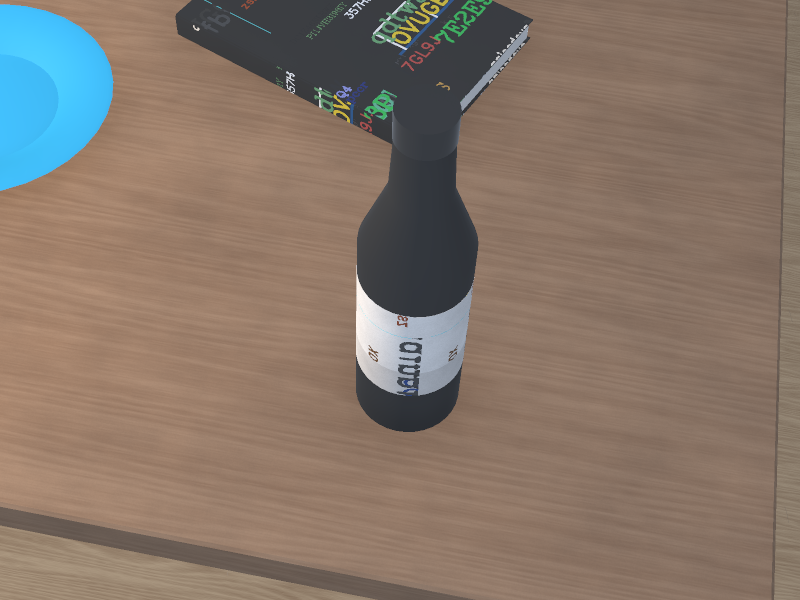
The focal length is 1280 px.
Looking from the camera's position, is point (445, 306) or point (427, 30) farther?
point (427, 30)

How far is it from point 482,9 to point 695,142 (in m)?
0.18

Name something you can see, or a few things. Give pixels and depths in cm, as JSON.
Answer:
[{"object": "bottle", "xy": [415, 270], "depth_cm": 60.6}]

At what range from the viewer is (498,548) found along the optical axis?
0.69 metres

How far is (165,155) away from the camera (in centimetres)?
83.9

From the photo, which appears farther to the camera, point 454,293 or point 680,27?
point 680,27

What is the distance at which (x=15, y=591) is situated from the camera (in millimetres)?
1545

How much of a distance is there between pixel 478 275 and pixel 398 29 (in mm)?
205

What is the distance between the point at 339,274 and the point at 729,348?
0.788ft

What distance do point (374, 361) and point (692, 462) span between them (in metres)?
0.19

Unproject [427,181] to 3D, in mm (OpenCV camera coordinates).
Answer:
(12, -53, 571)

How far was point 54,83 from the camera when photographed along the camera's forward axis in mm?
868

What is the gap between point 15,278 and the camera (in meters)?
0.78

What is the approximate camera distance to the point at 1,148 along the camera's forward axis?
83.3 cm

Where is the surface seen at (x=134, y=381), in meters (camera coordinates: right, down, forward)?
(-0.154, 0.047, 0.739)

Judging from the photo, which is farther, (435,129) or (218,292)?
(218,292)

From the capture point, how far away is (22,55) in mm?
882

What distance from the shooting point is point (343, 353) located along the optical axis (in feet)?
2.48
